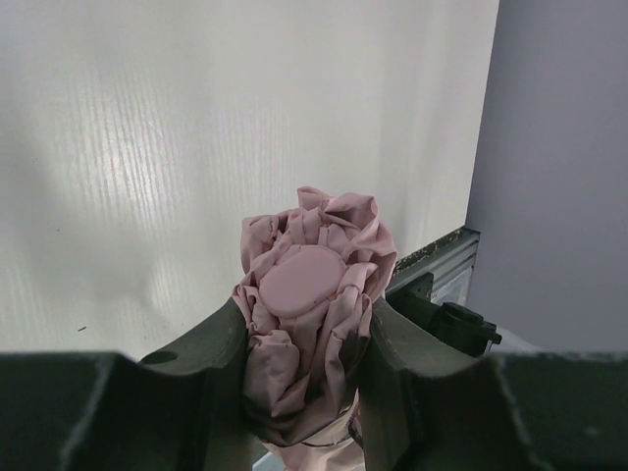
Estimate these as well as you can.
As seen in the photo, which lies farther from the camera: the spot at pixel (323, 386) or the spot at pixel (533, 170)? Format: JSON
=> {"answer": "spot at pixel (533, 170)"}
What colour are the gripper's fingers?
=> Black
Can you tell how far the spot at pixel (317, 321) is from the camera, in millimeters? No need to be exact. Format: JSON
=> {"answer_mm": 105}
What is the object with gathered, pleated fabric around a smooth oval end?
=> It looks like a folded compact umbrella.
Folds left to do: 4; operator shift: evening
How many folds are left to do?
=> 4 folds
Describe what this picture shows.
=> A black gripper holds a bundle of pink pleated fabric, which looks like a folded umbrella, in front of a pale tabletop with a grey surface off to the right.
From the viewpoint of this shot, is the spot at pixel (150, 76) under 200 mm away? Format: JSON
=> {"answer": false}
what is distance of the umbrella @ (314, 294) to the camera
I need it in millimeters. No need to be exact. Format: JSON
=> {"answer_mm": 107}
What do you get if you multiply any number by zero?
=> Multiplying any number by zero gives zero.
